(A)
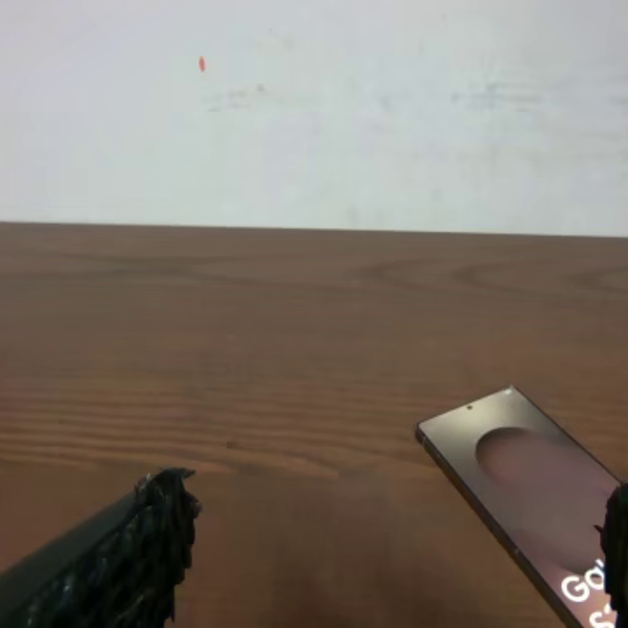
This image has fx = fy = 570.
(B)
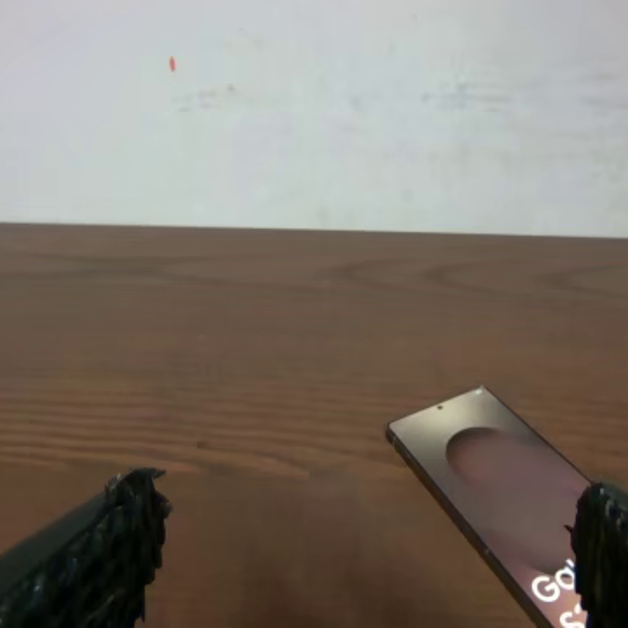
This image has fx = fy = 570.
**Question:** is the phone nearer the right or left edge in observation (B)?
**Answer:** Right

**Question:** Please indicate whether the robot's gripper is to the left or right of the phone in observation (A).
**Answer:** Left

